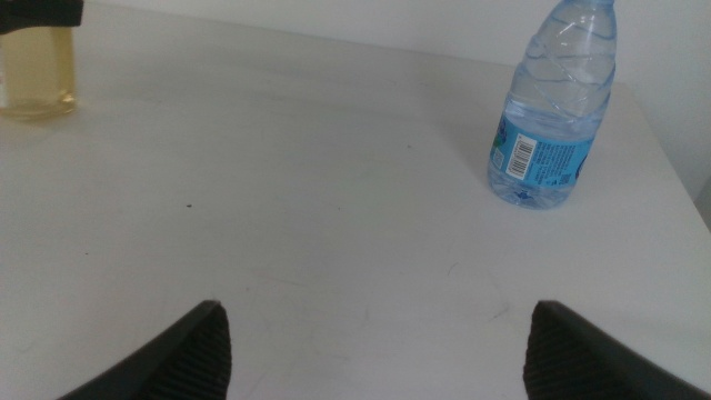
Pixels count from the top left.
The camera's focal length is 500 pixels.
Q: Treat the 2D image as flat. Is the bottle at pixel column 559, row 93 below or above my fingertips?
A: above
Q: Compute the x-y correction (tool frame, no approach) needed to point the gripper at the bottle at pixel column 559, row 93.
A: 123 millimeters to the right / 22 millimeters up
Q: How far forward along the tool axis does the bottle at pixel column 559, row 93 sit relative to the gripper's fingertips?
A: around 225 millimeters
